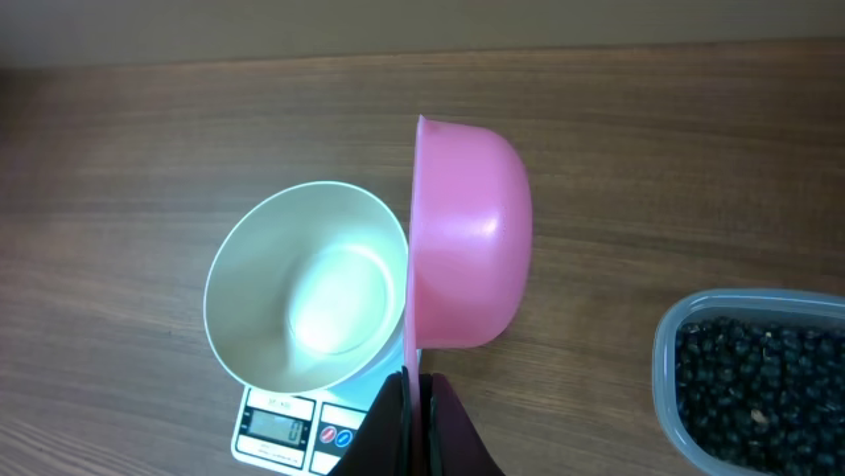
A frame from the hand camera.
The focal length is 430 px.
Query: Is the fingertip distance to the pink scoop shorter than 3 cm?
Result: No.
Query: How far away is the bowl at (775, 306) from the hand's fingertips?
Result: Approximately 29.0 cm.
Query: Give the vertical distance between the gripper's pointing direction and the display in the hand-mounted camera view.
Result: 22.9 cm down.
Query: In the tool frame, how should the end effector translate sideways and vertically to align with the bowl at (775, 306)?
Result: 22.9 cm right, then 8.2 cm down.
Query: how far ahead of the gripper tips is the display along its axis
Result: Approximately 19.2 cm.
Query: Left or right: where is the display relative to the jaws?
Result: Left.
